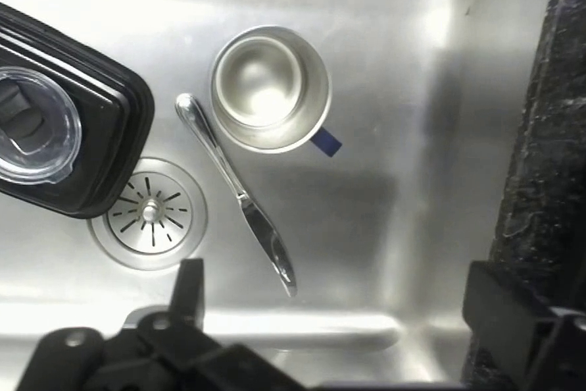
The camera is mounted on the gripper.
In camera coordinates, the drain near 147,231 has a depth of 469 millimeters.
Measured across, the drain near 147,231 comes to 112 millimeters.
